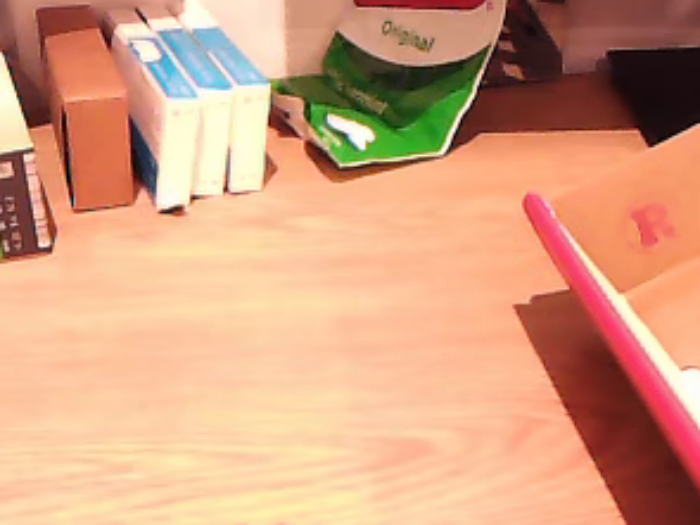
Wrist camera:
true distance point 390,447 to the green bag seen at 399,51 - 27.7cm
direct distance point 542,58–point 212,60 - 20.8cm
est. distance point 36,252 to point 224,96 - 10.9cm
